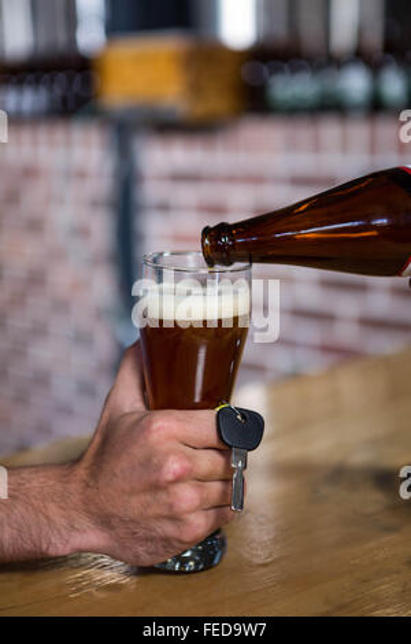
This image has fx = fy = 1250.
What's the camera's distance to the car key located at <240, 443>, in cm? About 78.9cm.
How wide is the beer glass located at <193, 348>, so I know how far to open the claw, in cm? About 6.9cm.
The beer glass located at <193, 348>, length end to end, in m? About 0.216m.
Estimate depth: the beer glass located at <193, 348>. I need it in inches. About 33.2in.
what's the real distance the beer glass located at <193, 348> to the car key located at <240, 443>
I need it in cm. About 8.6cm.
